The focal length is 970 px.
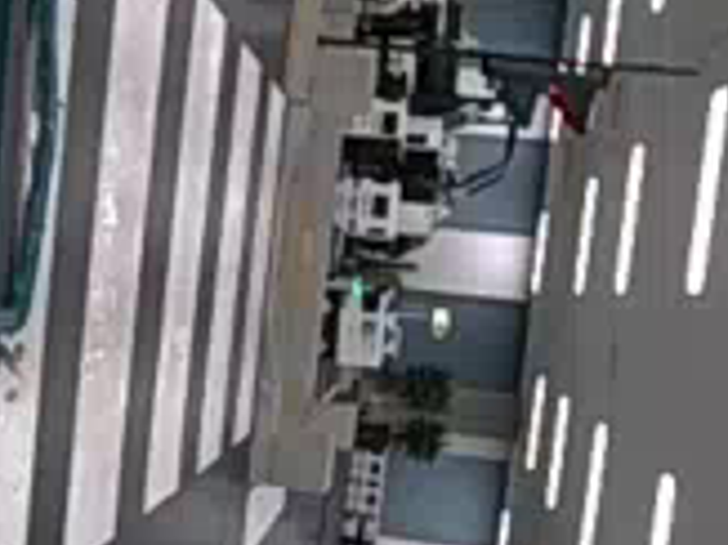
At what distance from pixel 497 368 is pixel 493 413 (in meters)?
0.650

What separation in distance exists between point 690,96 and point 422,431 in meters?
7.762

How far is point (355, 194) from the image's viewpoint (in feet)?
30.299

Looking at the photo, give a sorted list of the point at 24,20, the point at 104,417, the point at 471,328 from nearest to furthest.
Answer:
1. the point at 24,20
2. the point at 104,417
3. the point at 471,328

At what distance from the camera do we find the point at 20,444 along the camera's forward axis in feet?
8.584

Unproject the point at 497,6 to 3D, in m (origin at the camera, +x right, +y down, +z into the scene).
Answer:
(1.790, -3.705, 14.303)

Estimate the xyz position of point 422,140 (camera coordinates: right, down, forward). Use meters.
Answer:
(0.529, -1.303, 10.004)

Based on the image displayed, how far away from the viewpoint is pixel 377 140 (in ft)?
30.412

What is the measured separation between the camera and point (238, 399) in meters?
5.855

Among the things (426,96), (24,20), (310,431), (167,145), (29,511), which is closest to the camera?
(24,20)

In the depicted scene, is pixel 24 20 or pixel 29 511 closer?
pixel 24 20

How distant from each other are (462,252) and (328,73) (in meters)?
8.039

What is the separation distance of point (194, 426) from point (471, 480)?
33.364 ft

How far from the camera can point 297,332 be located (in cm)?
721.2

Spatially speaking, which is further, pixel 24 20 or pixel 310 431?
pixel 310 431

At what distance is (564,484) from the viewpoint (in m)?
10.043

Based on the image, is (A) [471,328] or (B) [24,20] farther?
(A) [471,328]

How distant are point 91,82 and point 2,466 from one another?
119.9 centimetres

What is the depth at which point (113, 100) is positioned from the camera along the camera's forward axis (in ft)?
10.232

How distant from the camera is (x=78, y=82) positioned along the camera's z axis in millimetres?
2812

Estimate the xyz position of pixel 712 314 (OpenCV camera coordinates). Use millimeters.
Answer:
(1972, 259, 5964)

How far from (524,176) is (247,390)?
9187 mm

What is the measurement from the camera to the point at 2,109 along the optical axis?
43.0 cm
